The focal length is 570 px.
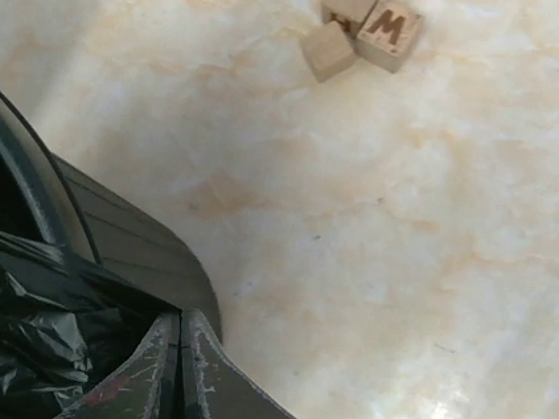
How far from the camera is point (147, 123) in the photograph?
1.340ft

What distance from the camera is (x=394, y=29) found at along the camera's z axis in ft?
1.213

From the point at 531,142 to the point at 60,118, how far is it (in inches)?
12.71

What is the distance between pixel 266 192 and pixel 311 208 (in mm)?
32

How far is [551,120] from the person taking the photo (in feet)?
1.260

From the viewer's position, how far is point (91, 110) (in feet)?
1.358

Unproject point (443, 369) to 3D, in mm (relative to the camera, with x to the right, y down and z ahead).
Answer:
(101, 101, 370)

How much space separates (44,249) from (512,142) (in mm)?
326

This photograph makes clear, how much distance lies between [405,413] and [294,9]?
0.279 metres

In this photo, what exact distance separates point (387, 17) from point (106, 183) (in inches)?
8.57

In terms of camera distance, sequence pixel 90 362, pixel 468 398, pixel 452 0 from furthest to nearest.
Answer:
pixel 452 0
pixel 468 398
pixel 90 362

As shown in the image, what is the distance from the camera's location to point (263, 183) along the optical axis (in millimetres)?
395

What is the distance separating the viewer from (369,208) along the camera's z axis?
387mm

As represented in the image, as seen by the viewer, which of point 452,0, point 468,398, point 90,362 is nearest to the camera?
point 90,362

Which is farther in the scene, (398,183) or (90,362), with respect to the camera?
(398,183)

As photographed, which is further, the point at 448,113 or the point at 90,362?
the point at 448,113

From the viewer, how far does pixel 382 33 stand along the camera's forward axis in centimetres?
37.0

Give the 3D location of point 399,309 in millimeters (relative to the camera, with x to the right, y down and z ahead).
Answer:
(75, 65, 377)

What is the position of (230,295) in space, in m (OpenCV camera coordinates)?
(-0.034, 0.059, 0.387)

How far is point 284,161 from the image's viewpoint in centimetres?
39.6

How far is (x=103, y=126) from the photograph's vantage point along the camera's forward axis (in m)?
0.411

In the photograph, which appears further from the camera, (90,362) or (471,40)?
(471,40)
